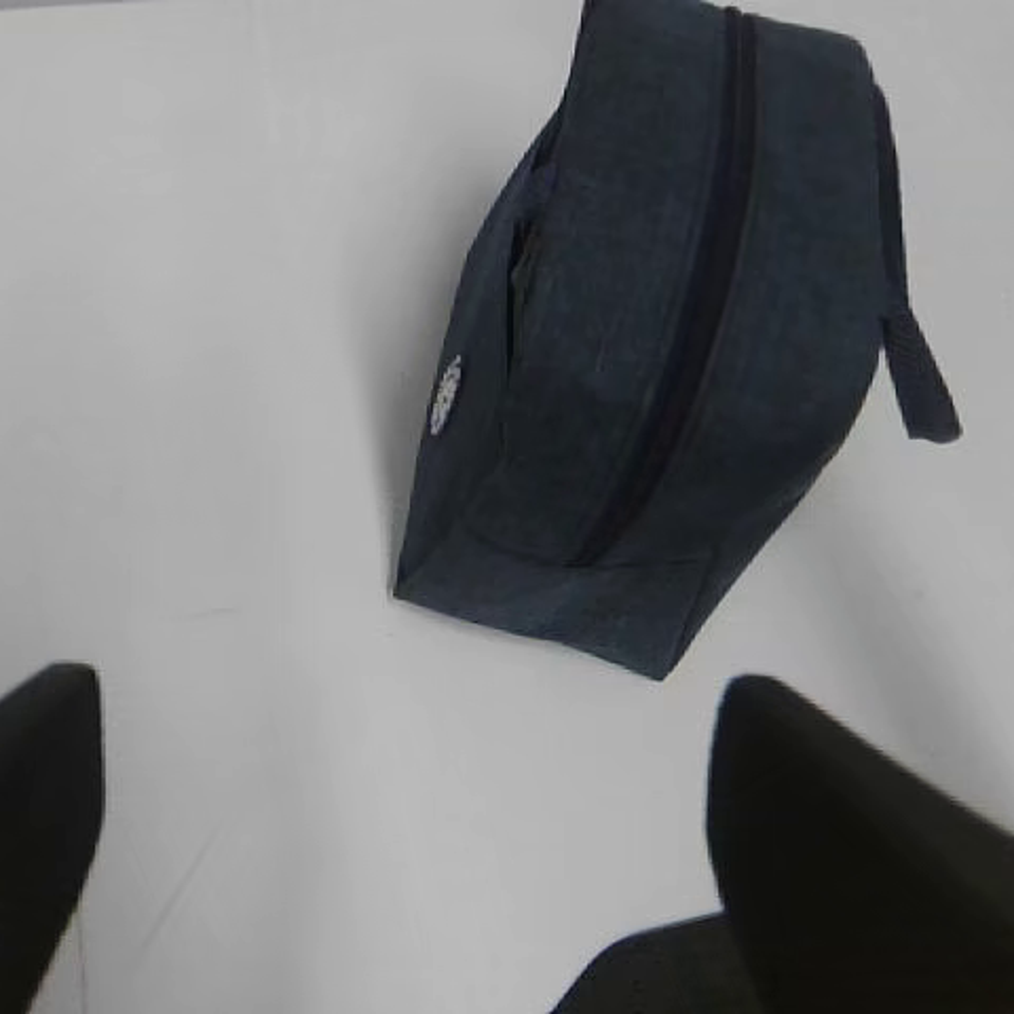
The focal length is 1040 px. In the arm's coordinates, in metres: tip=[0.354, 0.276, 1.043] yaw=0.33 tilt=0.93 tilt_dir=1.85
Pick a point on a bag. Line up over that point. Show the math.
Bag: at (681, 301)
Spot straight below the gripper: (344, 1003)
Offset right in the image: about 0.091 m
Offset up in the image: about 0.174 m
Image right, in the arm's axes = (cos(yaw), sin(yaw)) = (cos(0.33), sin(0.33)) = (0.946, 0.324)
Image up, in the arm's axes = (-sin(yaw), cos(yaw)) = (-0.324, 0.946)
Move = offset right * image right + offset up * image up = 0.091 * (0.946, 0.324) + 0.174 * (-0.324, 0.946) = (0.030, 0.194) m
Goal = tip + move = (0.354, 0.276) + (0.030, 0.194) = (0.384, 0.470) m
Length of the move = sqrt(0.030^2 + 0.194^2) = 0.196 m
Lined up already (within 0.02 m)? 0.196 >= 0.02, so no
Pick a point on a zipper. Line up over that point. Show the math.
Zipper: at (727, 201)
Spot straight below the gripper: (344, 1003)
Offset right in the image: about 0.107 m
Offset up in the image: about 0.204 m
Image right, in the arm's axes = (cos(yaw), sin(yaw)) = (cos(0.33), sin(0.33)) = (0.946, 0.324)
Image up, in the arm's axes = (-sin(yaw), cos(yaw)) = (-0.324, 0.946)
Move = offset right * image right + offset up * image up = 0.107 * (0.946, 0.324) + 0.204 * (-0.324, 0.946) = (0.035, 0.228) m
Goal = tip + move = (0.354, 0.276) + (0.035, 0.228) = (0.389, 0.504) m
Length of the move = sqrt(0.035^2 + 0.228^2) = 0.231 m
Lined up already (within 0.02 m)? 0.231 >= 0.02, so no
